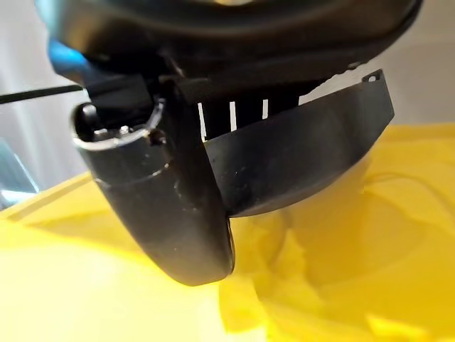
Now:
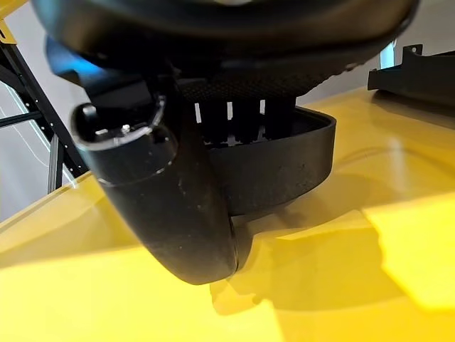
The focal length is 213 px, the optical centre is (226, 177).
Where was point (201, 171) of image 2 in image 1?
on the gripper
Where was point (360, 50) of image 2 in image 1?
on the gripper
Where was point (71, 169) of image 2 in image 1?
hidden
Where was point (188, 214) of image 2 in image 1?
on the gripper
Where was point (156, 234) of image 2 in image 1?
on the gripper
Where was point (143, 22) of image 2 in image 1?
on the gripper
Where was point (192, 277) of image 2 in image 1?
on the gripper
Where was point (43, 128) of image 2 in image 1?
hidden
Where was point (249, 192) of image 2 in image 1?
moved
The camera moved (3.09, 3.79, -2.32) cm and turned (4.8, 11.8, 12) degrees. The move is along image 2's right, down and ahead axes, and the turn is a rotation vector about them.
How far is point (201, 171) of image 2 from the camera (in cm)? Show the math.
Same point in image 1: it moves with the camera, so can't triangulate
Estimated depth ≈ 6.2 cm
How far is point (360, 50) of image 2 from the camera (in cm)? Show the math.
Same point in image 1: it moves with the camera, so can't triangulate
Estimated depth ≈ 5.3 cm
